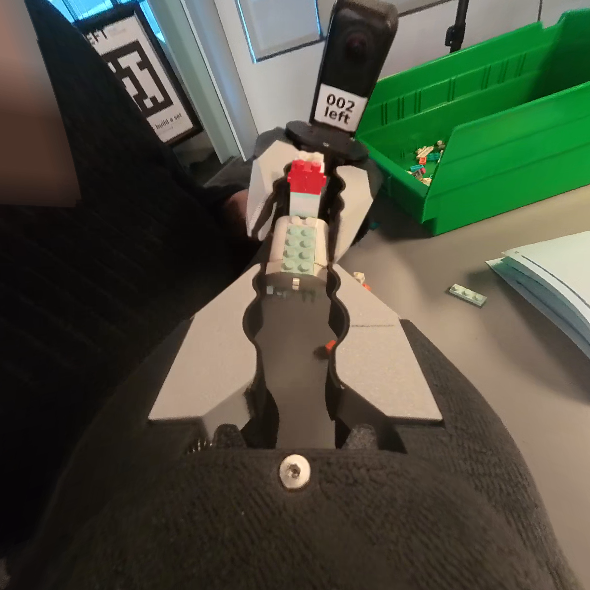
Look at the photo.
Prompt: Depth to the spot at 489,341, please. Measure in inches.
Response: roughly 7.0 in

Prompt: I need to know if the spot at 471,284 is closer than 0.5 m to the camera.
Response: yes

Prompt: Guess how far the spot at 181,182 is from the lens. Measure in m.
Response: roughly 0.296 m

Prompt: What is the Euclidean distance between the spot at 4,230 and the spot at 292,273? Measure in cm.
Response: roughly 16.9 cm

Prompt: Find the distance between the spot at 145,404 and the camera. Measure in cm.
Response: roughly 6.8 cm

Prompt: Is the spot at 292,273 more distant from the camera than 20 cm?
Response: no

